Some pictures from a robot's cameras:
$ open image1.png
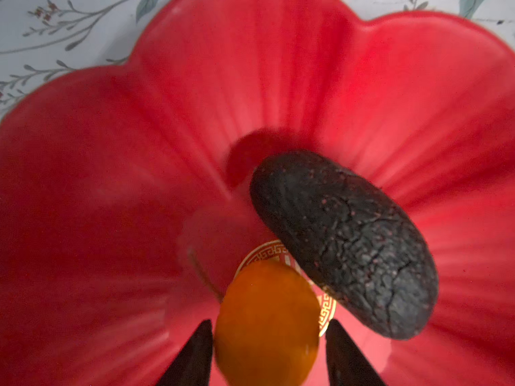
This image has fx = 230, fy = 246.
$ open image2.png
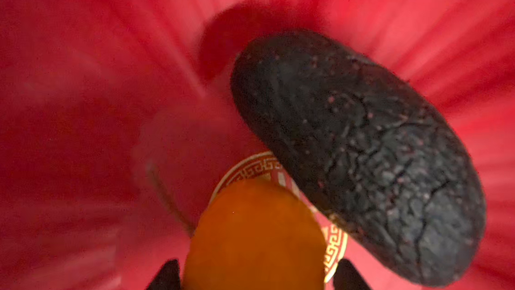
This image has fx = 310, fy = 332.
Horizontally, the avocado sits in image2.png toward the right.
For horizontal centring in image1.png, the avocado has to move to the left.
